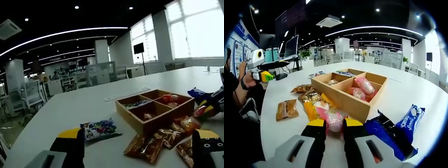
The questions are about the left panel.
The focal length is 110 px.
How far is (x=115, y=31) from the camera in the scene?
16.654 ft

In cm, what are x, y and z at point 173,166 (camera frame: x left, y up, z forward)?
(-9.4, -14.6, 11.8)

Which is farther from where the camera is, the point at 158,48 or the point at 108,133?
the point at 158,48

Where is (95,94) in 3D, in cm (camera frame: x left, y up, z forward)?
(12.3, -7.5, 75.5)

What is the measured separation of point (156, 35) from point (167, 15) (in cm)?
81.3

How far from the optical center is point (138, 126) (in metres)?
0.24

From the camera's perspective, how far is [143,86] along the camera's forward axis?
738mm

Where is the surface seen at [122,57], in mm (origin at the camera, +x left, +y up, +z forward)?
(-552, 1423, 5507)

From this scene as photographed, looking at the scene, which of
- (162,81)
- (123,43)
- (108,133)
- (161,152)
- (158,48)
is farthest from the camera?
(123,43)

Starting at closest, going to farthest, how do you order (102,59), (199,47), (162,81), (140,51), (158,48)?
(162,81) → (199,47) → (158,48) → (140,51) → (102,59)

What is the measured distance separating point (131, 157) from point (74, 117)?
12.38 inches

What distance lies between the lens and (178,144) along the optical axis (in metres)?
0.16

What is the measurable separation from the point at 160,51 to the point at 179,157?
3400 millimetres

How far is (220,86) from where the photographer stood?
0.37 m

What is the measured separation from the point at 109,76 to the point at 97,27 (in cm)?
316.6

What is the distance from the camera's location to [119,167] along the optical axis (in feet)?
0.50

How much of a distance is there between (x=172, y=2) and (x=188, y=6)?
585mm

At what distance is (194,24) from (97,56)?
4826mm

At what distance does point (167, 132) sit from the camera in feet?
0.63

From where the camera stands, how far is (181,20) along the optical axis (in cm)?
197.6

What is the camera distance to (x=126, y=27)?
4201 mm

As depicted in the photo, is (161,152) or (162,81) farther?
(162,81)

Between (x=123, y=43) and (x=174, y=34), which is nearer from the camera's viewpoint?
(x=174, y=34)
